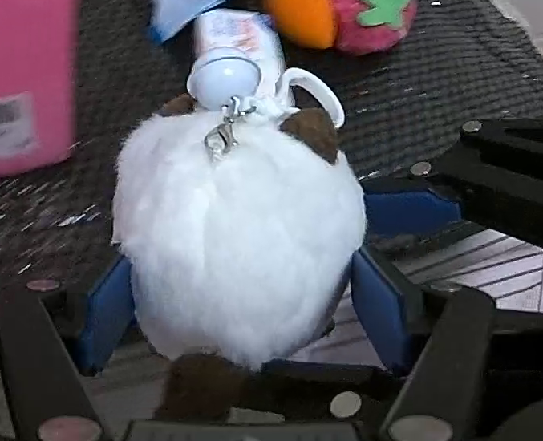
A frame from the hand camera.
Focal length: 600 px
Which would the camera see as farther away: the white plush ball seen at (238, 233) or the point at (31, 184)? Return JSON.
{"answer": "point at (31, 184)"}
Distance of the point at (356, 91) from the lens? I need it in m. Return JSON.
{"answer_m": 0.346}
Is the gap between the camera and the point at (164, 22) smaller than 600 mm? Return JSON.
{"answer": true}
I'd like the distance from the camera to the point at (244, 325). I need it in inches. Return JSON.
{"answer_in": 5.5}
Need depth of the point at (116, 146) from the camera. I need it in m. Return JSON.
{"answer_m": 0.290}
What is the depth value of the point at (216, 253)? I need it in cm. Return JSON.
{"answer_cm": 14.4}
